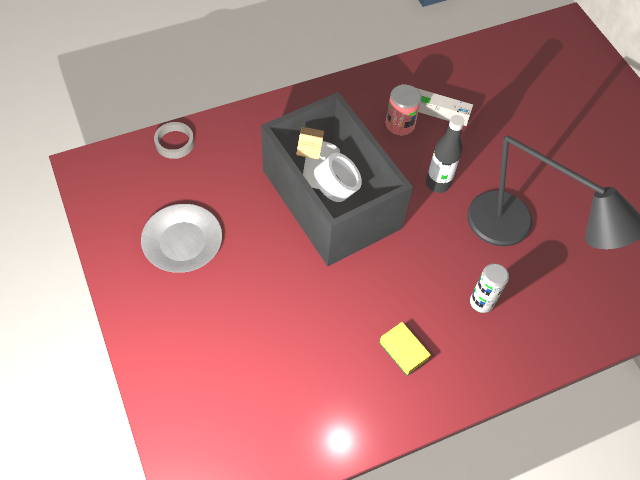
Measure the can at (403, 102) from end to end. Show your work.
Actual size ~ 12.2 cm
Edges: (398, 134), (407, 85)
Size in pixels = sqrt((407 - 398)**2 + (134 - 85)**2) = 50 px
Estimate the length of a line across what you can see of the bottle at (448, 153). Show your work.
Actual size ~ 5.5 cm
Edges: (435, 149), (459, 157)
Size in pixels = sqrt((459 - 435)**2 + (157 - 149)**2) = 25 px
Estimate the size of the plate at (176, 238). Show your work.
Actual size ~ 17.7 cm
Edges: (141, 238), (221, 238)
Size in pixels = 221 - 141 = 80 px
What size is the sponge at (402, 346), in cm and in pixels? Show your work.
Actual size ~ 9.2 cm
Edges: (390, 331), (419, 366)
Size in pixels = sqrt((419 - 390)**2 + (366 - 331)**2) = 45 px
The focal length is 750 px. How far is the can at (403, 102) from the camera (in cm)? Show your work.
Distance = focal length * actual size / size in pixels = 750 * 12.2 / 50 = 183.0 cm
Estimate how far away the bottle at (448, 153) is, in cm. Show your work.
Distance = focal length * actual size / size in pixels = 750 * 5.5 / 25 = 165.0 cm
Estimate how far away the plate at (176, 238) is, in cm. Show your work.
Distance = focal length * actual size / size in pixels = 750 * 17.7 / 80 = 165.9 cm
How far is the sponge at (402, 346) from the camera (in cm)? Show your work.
Distance = focal length * actual size / size in pixels = 750 * 9.2 / 45 = 153.3 cm
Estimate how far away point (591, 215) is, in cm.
143.2
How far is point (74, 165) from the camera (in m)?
1.77
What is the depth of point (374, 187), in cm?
171.6
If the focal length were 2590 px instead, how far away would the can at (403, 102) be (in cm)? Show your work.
Distance = focal length * actual size / size in pixels = 2590 * 12.2 / 50 = 632.0 cm
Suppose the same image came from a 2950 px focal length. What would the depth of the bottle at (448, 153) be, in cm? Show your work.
Distance = focal length * actual size / size in pixels = 2950 * 5.5 / 25 = 649.0 cm
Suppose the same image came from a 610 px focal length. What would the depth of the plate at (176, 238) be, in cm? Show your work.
Distance = focal length * actual size / size in pixels = 610 * 17.7 / 80 = 135.0 cm
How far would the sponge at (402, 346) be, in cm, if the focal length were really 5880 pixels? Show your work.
Distance = focal length * actual size / size in pixels = 5880 * 9.2 / 45 = 1202.1 cm
